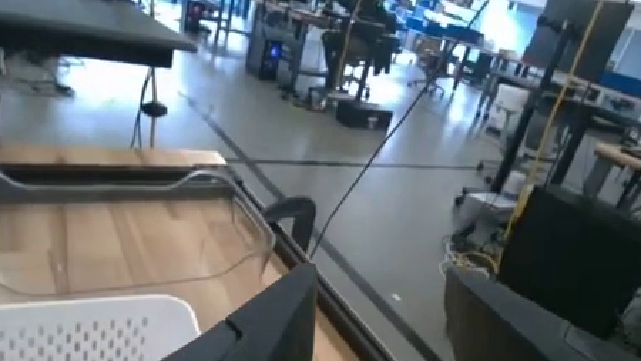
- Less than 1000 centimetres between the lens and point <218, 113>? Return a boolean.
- True
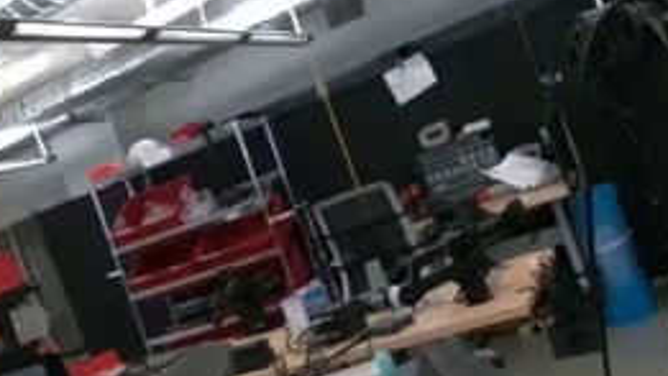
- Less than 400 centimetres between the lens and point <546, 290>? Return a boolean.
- True
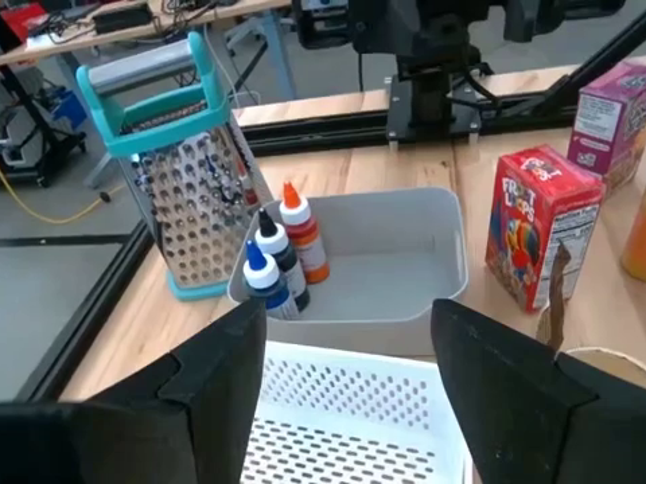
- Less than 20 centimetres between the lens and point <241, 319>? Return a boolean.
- True
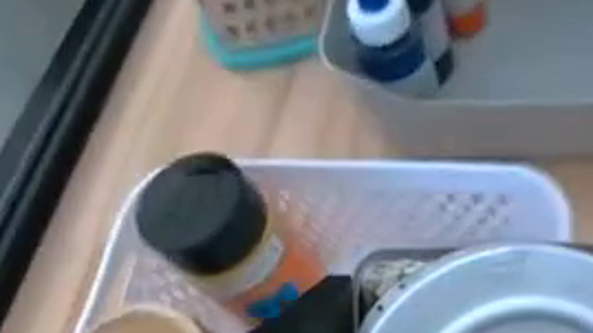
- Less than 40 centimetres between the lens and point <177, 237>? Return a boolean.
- True
